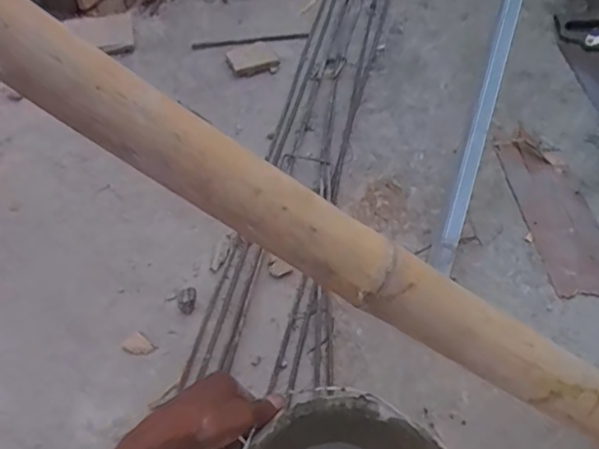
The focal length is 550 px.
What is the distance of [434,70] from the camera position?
1.167 metres

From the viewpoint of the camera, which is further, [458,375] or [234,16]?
[234,16]

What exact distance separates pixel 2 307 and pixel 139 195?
26.2 centimetres

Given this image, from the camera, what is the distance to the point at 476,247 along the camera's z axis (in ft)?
2.985

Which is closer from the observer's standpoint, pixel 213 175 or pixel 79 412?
pixel 213 175

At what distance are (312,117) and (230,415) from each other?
27.96 inches

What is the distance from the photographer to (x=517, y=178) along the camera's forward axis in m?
1.003

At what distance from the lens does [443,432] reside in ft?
2.406

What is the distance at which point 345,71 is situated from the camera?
3.797ft

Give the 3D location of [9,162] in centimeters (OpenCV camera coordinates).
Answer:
(-44.7, -9.6, 86.3)

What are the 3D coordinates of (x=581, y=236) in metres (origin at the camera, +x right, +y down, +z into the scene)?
(0.487, 0.021, 0.927)

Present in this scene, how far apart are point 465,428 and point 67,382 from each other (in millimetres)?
550

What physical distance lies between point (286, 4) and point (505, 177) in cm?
70.6

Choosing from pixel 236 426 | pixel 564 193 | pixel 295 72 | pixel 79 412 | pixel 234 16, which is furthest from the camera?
pixel 234 16

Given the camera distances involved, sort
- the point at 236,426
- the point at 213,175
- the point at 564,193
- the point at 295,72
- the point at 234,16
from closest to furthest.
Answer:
1. the point at 236,426
2. the point at 213,175
3. the point at 564,193
4. the point at 295,72
5. the point at 234,16

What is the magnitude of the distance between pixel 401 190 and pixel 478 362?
0.438 metres

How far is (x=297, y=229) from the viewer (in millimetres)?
553

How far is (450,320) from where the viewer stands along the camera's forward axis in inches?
23.19

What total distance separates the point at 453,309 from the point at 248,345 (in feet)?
1.062

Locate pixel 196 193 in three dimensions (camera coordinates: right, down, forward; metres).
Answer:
(-0.107, -0.032, 0.574)

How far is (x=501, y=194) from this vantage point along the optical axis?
0.984m

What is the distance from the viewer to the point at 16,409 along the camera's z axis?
2.431 feet

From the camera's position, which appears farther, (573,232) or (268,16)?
(268,16)
